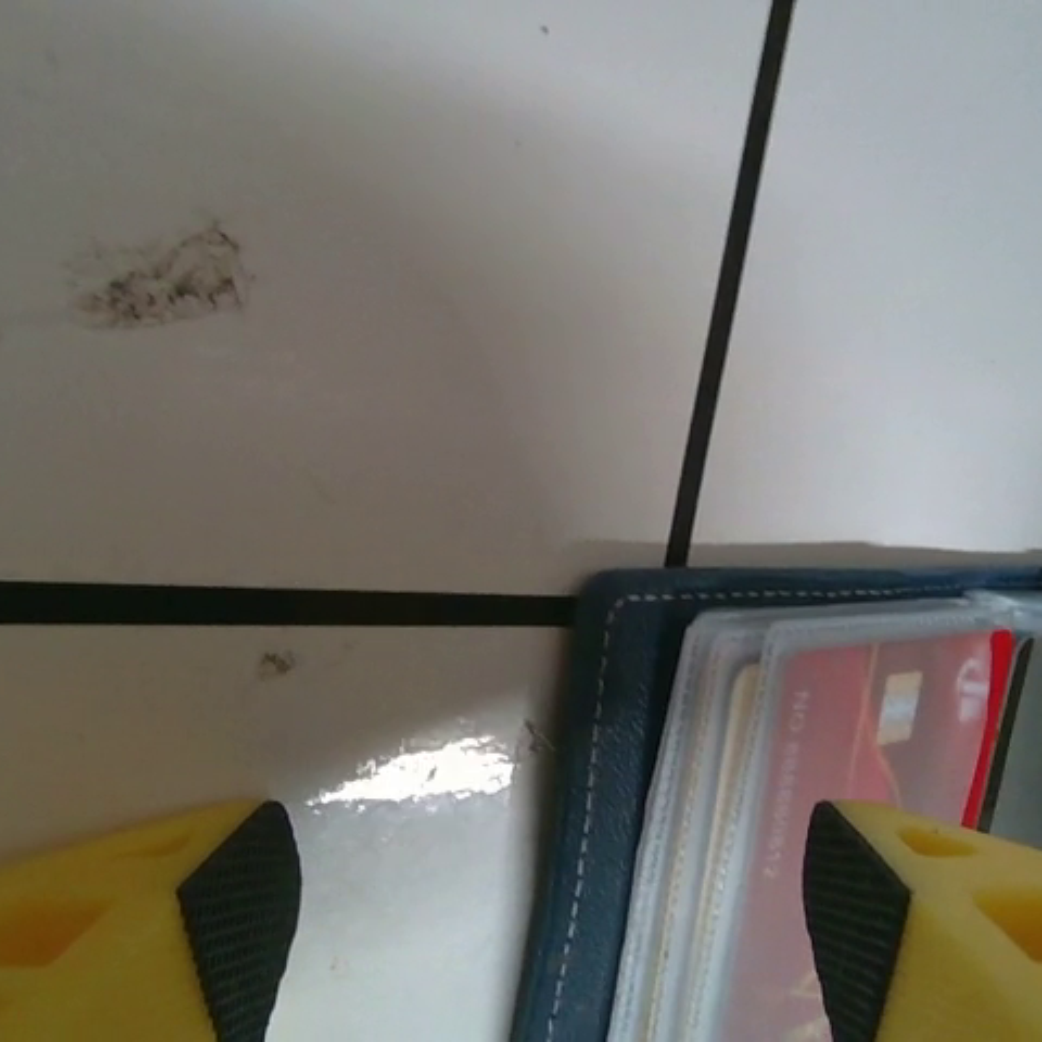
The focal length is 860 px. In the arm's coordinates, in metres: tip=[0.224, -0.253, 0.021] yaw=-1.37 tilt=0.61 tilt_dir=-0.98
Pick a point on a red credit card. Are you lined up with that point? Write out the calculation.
Red credit card: pixel (888, 721)
Spot straight below the gripper: (485, 783)
Offset right in the image ≈ 0.060 m
Offset up in the image ≈ -0.003 m
Image right, in the arm's axes = (cos(yaw), sin(yaw)) = (cos(-1.37), sin(-1.37)) = (0.199, -0.980)
Image up, in the arm's axes = (-sin(yaw), cos(yaw)) = (0.980, 0.199)
Move = offset right × image right + offset up × image up = 0.060 × (0.199, -0.980) + (-0.003) × (0.980, 0.199) = (0.009, -0.059) m
Goal = tip + move = (0.224, -0.253) + (0.009, -0.059) = (0.233, -0.312) m
Distance to move = √(0.009² + (-0.059)²) = 0.060 m
Lined up (within 0.02 m)? 0.060 ≥ 0.02, so no
